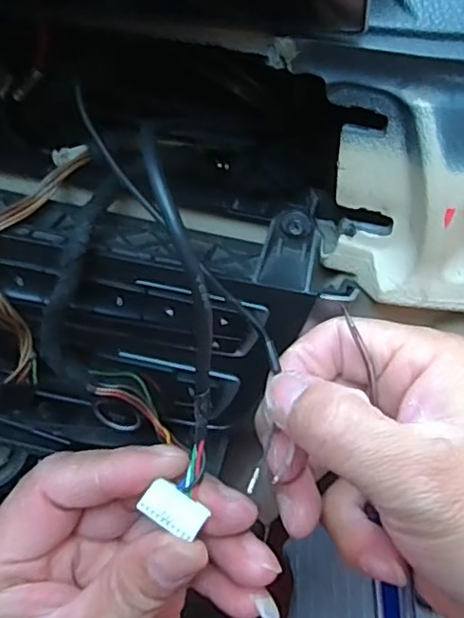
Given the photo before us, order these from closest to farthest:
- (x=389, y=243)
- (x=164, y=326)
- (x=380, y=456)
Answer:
(x=380, y=456)
(x=389, y=243)
(x=164, y=326)

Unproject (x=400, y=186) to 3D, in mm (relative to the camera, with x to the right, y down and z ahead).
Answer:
(60, -44, 200)

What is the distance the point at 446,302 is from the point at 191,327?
102 millimetres

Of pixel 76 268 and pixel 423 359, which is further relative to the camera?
pixel 76 268

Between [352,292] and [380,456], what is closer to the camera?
[380,456]

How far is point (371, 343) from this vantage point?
0.200 meters

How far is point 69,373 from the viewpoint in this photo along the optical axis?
0.821 ft

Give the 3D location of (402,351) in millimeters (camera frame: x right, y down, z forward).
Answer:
(58, 14, 195)

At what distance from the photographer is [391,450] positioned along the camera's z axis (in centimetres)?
16.9

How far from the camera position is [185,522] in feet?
0.637

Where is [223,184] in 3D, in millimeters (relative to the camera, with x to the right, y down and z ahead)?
(-4, -57, 263)

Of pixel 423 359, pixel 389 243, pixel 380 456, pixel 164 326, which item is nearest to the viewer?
pixel 380 456

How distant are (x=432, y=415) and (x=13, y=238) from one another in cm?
17.1

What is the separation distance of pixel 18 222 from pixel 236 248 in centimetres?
8.7

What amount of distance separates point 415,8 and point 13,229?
172 mm

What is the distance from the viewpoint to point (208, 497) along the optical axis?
7.87 inches

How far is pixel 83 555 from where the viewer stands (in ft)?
0.734

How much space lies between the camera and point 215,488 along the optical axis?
7.94 inches

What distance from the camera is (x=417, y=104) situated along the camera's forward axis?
17.8 cm

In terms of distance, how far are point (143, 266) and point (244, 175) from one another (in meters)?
0.067

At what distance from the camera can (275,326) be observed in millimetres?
233

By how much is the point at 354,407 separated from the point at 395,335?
0.122 ft

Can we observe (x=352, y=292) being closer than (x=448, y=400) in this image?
No
